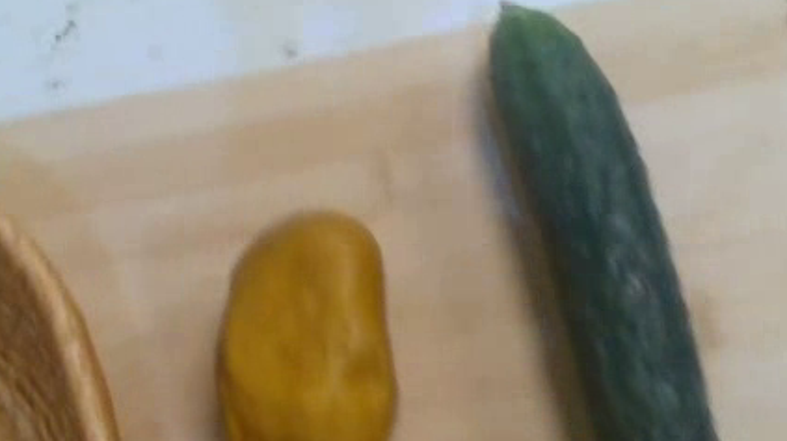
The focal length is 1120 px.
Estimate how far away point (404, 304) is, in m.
0.410
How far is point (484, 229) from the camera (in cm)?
41.3
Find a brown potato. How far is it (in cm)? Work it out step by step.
Location: (306, 356)
Opposite edges: (215, 368), (391, 350)
Span in pixels = √((391 − 215)² + (368 − 350)²) = 177 px
Actual span ≈ 5.7 cm
Depth = focal length × actual span ÷ span in pixels = 1120 × 5.7 ÷ 177 = 36.1 cm
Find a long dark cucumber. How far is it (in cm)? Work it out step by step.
Location: (626, 334)
Opposite edges: (579, 368), (693, 335)
Span in pixels = √((693 − 579)² + (368 − 335)²) = 119 px
Actual span ≈ 3.7 cm
Depth = focal length × actual span ÷ span in pixels = 1120 × 3.7 ÷ 119 = 34.8 cm
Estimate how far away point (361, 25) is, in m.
0.456
